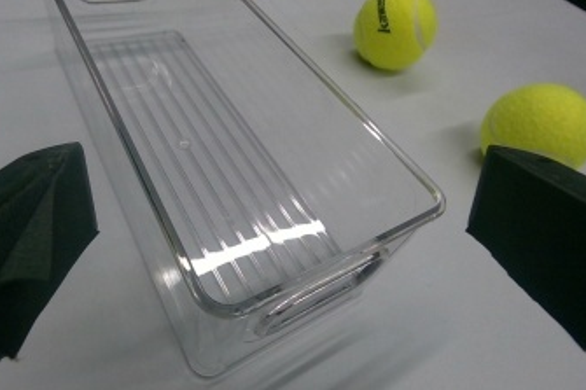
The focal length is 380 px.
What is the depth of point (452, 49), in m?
0.40
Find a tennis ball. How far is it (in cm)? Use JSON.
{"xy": [396, 18], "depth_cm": 29.5}
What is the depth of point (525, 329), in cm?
19.7
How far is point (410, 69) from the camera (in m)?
0.35
